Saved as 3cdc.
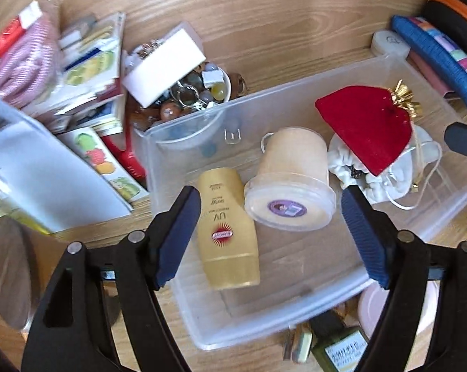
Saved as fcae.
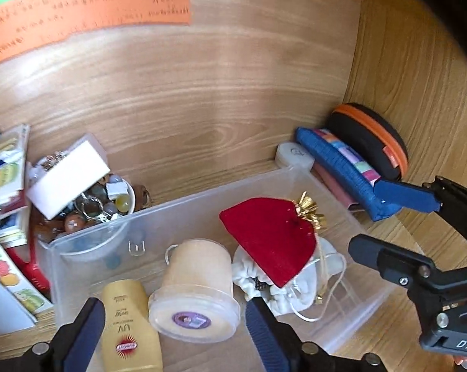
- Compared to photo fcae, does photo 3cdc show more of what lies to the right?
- No
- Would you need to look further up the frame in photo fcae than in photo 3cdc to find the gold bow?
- No
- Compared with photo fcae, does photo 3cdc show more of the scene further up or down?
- Down
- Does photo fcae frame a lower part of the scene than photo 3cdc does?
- No
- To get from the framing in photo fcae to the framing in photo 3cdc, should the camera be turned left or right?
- Left
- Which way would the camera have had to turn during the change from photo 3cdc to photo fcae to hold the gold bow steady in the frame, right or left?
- Left
